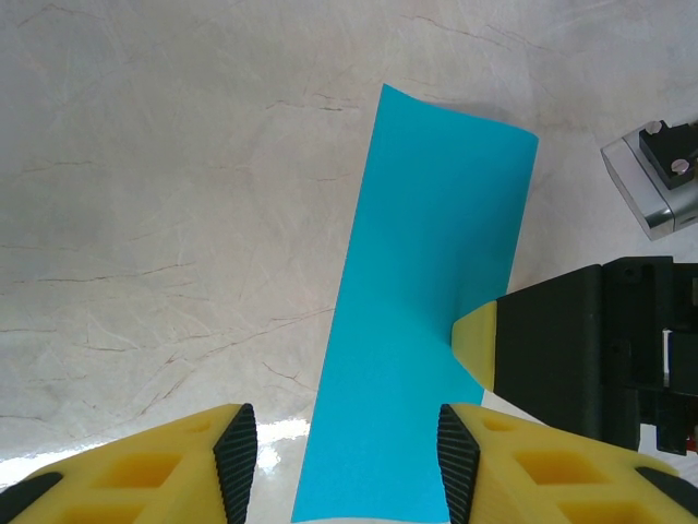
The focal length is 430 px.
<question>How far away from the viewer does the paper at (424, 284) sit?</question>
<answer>8.1 inches</answer>
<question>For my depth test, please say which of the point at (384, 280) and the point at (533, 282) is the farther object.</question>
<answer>The point at (533, 282)</answer>
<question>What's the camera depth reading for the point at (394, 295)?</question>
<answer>7.7 inches</answer>
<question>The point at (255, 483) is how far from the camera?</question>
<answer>6.7 inches</answer>
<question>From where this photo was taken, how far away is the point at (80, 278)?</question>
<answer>5.1 inches</answer>
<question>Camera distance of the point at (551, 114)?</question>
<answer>9.7 inches</answer>
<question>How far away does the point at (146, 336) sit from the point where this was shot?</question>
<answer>5.5 inches</answer>
